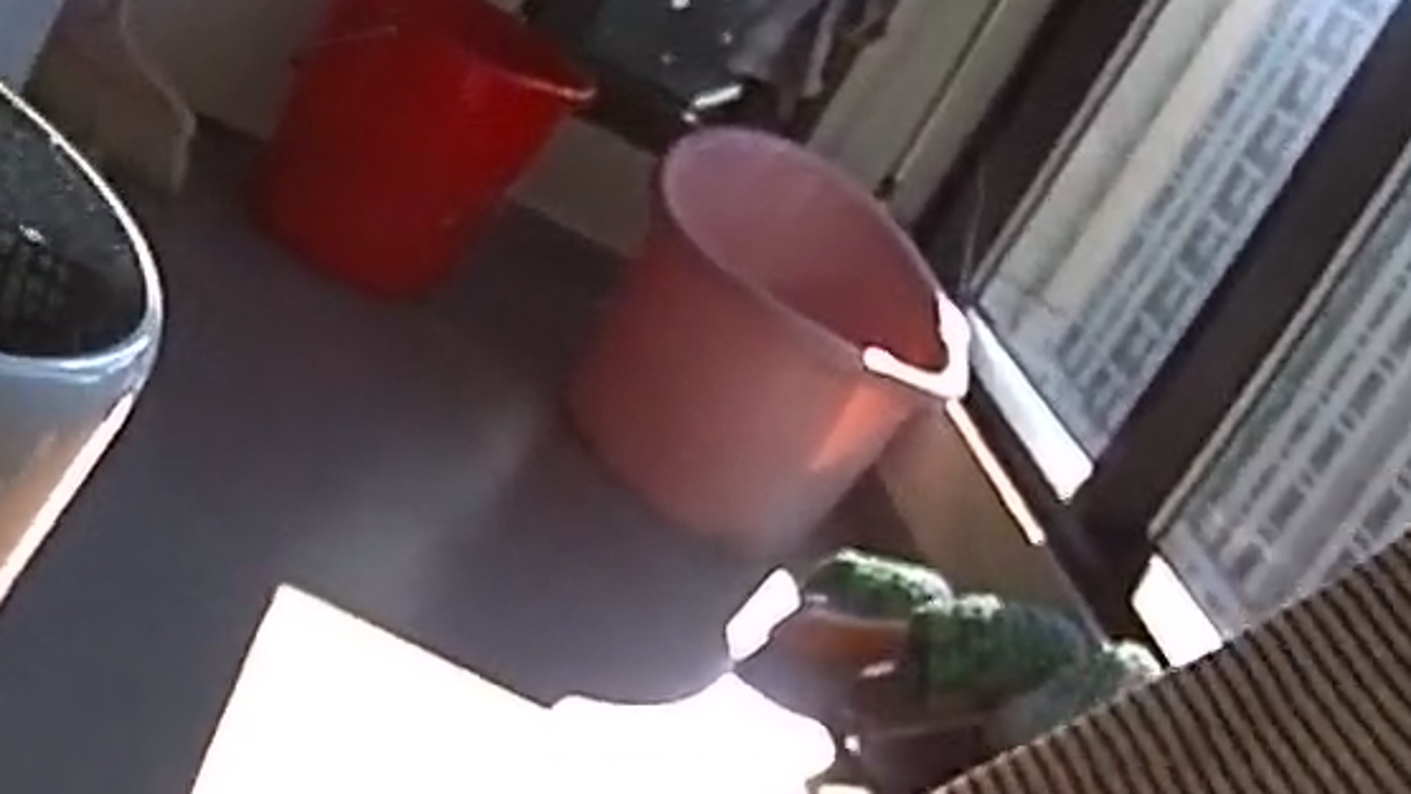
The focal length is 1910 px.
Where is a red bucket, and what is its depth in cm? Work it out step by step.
Position in the image: (414, 117)
Edge pixels: (301, 66), (502, 200)
Span in the image = √((502 - 301)² + (200 - 66)²) = 242 px
Real span ≈ 27.7 cm
Distance from the camera = focal length × real span / span in the image = 1910 × 27.7 / 242 = 218.6 cm
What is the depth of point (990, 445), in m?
2.205
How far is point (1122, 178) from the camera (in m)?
2.315
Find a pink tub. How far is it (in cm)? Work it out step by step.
Position in the image: (780, 323)
Edge pixels: (651, 237), (865, 471)
Span in the image = √((865 - 651)² + (471 - 237)²) = 317 px
Real span ≈ 35.0 cm
Distance from the camera = focal length × real span / span in the image = 1910 × 35.0 / 317 = 210.9 cm
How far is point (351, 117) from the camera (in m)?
2.113
